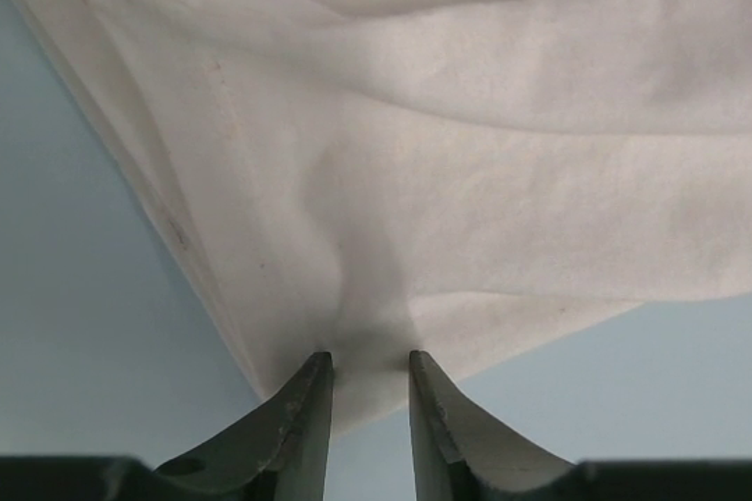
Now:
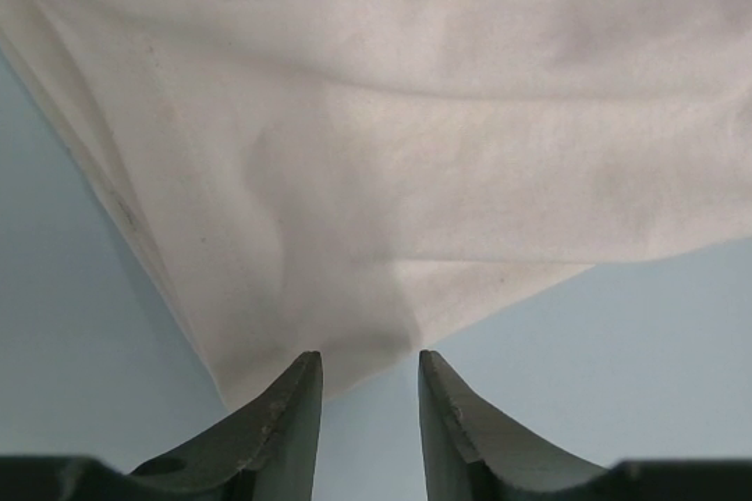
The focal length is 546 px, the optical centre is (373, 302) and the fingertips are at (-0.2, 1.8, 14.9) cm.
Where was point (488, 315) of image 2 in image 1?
[544, 344]
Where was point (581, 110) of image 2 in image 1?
[664, 141]
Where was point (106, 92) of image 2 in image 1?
[162, 107]
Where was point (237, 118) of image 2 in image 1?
[301, 139]
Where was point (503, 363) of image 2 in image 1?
[553, 391]
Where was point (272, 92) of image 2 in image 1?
[341, 112]
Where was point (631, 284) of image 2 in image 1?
[695, 321]
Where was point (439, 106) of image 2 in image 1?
[517, 134]
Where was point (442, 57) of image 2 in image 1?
[536, 91]
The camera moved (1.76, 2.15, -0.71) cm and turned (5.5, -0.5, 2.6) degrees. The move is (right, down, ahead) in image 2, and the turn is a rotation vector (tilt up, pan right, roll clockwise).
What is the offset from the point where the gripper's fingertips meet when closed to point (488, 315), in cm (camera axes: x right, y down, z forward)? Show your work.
Match in image 1: (544, 344)
Lens distortion: small
Corrected for the turn = (544, 344) rotated by (-5.5, 0.5, -2.6) degrees = (554, 389)
Shift in y = 389 - 315 = 74 px
Pixels from centre = 389 - 302 = 87 px
Depth = (focal length * move down - pixels from centre * move ahead) / shift = (546 * 2.15 - 87 * (-0.71)) / 74 = (1173.9 - (-61.77)) / 74 = 1235.67 / 74 = 16.7 cm
Right of the camera = (x - centre x) * depth / focal length = (488 - 373) * 16.7 / 546 = 3.5 cm
Down from the camera = (y - centre y) * depth / focal length = (315 - 302) * 16.7 / 546 = 0.4 cm
Offset = (right, down, depth) - fingertips = (3.5, 0.4, 16.7) - (-0.2, 1.8, 14.9) = (3.7, -1.4, 1.8) cm
If I closed now, would that point be between the fingertips? no
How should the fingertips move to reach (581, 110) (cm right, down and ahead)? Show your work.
Match in image 1: (664, 141)
Lens distortion: small
Corrected for the turn = (664, 141) rotated by (-5.5, 0.5, -2.6) degrees = (657, 183)
Shift in x = 657 - 581 = 76 px
Pixels from centre = 657 - 373 = 284 px
Depth = (focal length * move right - pixels from centre * move ahead) / shift = (546 * 1.76 - 284 * (-0.71)) / 76 = (960.96 - (-201.64)) / 76 = 1162.6 / 76 = 15.3 cm
Right of the camera = (x - centre x) * depth / focal length = (581 - 373) * 15.3 / 546 = 5.8 cm
Down from the camera = (y - centre y) * depth / focal length = (110 - 302) * 15.3 / 546 = -5.4 cm
Offset = (right, down, depth) - fingertips = (5.8, -5.4, 15.3) - (-0.2, 1.8, 14.9) = (6.0, -7.2, 0.4) cm
If I closed now, would that point be between the fingertips? no
